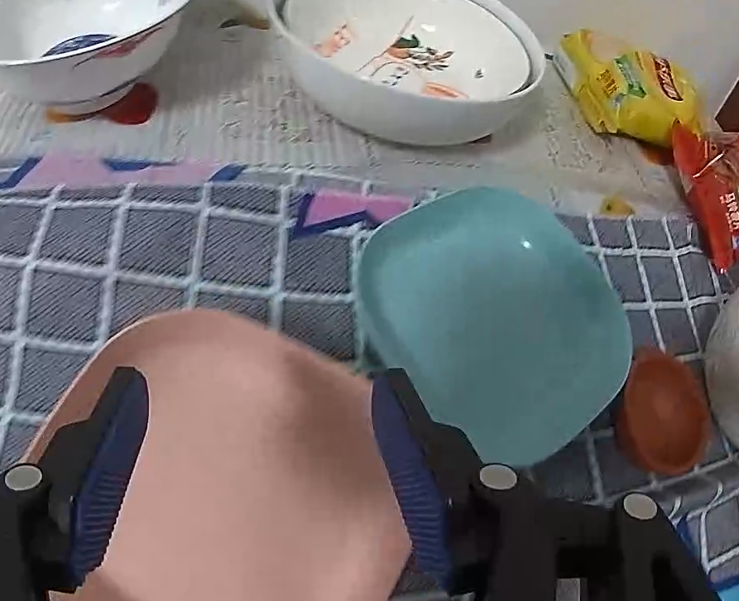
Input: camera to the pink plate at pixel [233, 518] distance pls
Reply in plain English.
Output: Seen from the camera, the pink plate at pixel [233, 518] lies at a depth of 19.2 cm.
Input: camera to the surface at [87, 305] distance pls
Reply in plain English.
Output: Seen from the camera, the surface at [87, 305] lies at a depth of 22.0 cm.
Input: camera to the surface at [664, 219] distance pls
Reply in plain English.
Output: Seen from the camera, the surface at [664, 219] lies at a depth of 34.4 cm.
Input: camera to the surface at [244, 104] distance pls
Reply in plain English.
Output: Seen from the camera, the surface at [244, 104] lies at a depth of 32.3 cm.
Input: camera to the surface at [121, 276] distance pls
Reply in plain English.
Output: Seen from the camera, the surface at [121, 276] lies at a depth of 22.8 cm.
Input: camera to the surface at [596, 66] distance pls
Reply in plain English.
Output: Seen from the camera, the surface at [596, 66] lies at a depth of 38.2 cm.
